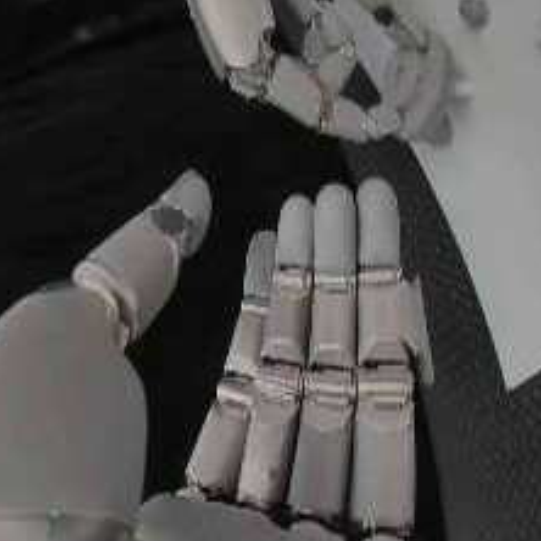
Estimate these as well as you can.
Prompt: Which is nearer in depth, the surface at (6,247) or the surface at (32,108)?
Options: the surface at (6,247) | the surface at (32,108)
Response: the surface at (6,247)

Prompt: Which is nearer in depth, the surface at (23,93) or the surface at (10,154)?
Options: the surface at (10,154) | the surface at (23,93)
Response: the surface at (10,154)

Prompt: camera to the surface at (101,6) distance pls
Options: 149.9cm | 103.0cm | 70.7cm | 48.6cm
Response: 103.0cm

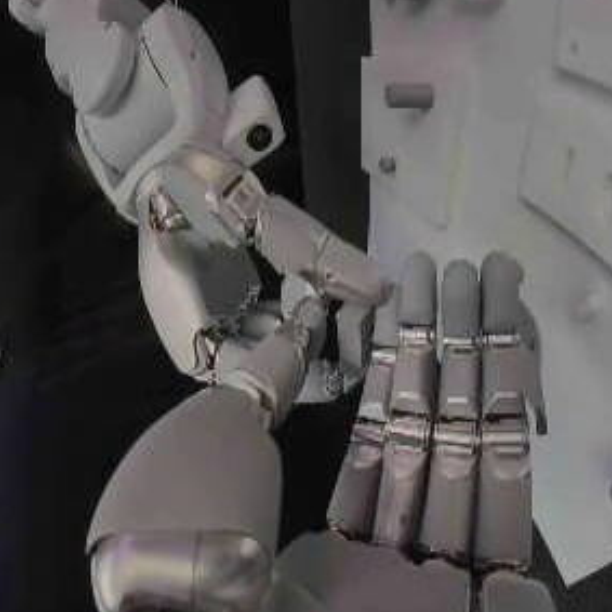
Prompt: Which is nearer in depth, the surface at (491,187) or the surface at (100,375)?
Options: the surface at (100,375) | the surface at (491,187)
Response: the surface at (491,187)

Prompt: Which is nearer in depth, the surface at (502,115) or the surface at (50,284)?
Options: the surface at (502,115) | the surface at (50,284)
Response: the surface at (502,115)

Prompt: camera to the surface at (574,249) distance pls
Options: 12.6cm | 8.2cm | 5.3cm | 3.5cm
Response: 12.6cm

